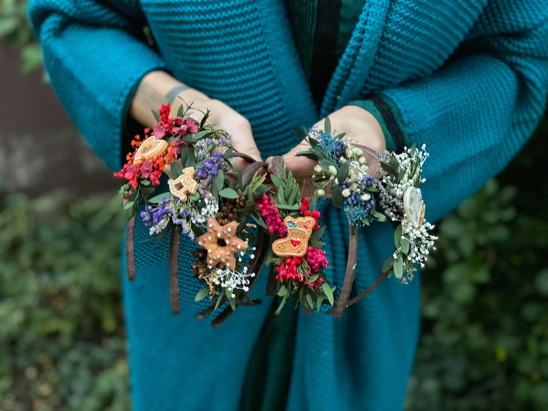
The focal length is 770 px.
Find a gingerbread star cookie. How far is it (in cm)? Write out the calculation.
Pixel: (222, 243)
Endpoints: (210, 218), (233, 268)
Size in the image = √((233 − 210)² + (268 − 218)²) = 55 px
True size ≈ 6.3 cm
Depth = focal length × true size ÷ size in the image = 770 × 6.3 ÷ 55 = 88.2 cm
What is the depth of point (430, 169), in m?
1.096
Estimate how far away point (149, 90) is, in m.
1.097
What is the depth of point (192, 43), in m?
1.055
